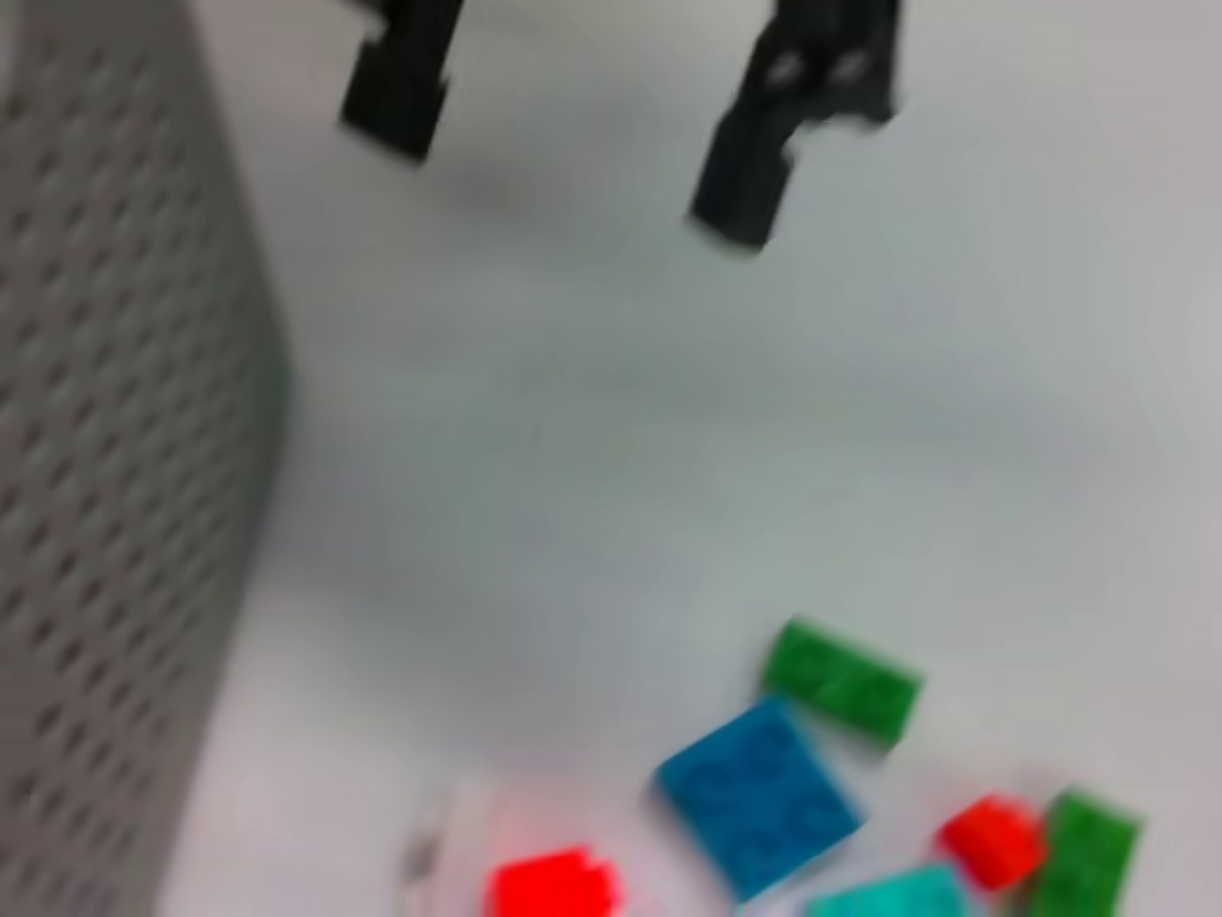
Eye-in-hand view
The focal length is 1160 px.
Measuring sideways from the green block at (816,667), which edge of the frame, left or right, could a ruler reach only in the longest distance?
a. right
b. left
b

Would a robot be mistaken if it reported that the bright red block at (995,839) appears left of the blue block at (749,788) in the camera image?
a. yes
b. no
a

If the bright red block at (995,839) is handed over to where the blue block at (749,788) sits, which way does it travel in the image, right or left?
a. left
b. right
a

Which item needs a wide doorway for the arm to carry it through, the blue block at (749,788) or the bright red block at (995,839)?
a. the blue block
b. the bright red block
a

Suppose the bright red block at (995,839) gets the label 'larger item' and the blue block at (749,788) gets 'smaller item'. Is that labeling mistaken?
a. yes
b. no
a

